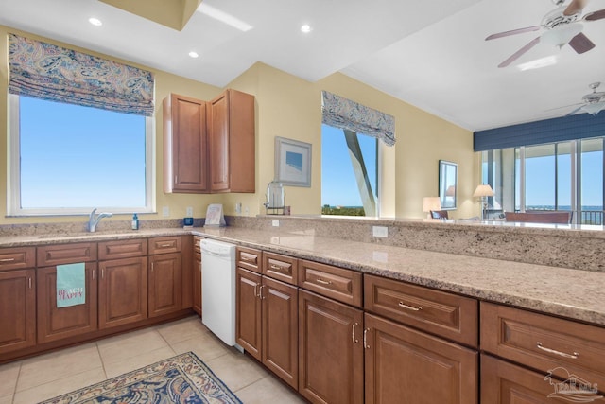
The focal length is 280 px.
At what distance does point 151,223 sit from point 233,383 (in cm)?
201

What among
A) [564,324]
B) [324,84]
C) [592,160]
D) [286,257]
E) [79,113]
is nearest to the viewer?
[564,324]

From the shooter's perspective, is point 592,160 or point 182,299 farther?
point 592,160

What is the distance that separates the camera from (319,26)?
2.41 m

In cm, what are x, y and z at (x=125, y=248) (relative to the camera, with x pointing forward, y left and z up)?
(249, 155, -41)

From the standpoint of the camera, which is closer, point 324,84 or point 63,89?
point 63,89

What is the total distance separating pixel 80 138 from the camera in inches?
113

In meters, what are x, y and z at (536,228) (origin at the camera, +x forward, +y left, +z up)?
(1.25, -1.03, -0.12)

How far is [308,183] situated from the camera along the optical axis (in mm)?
3443

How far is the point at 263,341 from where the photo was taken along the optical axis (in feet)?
6.07

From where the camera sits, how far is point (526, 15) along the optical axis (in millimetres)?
2693

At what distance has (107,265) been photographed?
7.89 ft

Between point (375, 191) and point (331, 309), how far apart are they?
3566mm

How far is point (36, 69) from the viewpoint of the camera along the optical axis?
2482 mm

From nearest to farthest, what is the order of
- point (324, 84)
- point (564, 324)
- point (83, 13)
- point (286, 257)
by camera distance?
point (564, 324) < point (286, 257) < point (83, 13) < point (324, 84)

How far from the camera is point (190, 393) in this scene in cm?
174

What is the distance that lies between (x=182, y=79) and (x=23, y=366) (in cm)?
299

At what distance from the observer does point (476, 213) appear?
22.9ft

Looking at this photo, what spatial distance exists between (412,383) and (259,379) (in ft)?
3.78

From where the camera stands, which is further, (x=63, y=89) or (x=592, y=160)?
(x=592, y=160)

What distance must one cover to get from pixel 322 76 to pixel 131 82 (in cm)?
206

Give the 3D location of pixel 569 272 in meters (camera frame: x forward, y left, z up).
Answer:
(1.11, -1.04, -0.27)

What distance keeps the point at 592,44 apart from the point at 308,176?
2.99m
